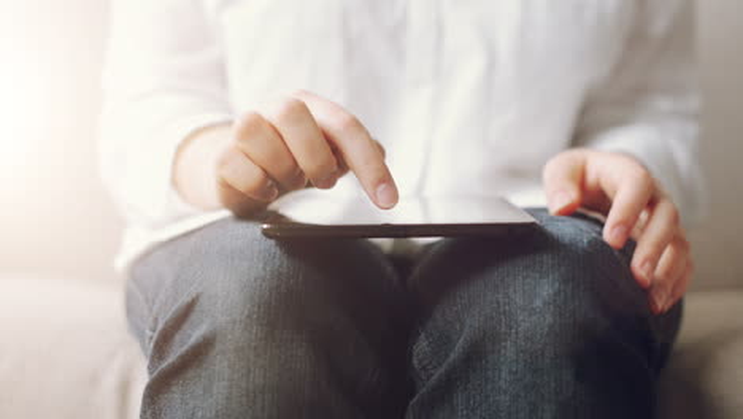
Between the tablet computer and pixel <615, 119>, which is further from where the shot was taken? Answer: pixel <615, 119>
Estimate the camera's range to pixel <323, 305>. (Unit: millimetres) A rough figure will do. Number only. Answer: 763
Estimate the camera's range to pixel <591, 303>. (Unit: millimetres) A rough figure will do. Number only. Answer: 751
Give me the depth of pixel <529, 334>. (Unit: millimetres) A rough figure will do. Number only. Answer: 740
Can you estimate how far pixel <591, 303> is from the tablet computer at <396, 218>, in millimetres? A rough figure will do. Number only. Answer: 159
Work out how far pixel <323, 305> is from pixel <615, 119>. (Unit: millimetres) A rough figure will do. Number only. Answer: 522
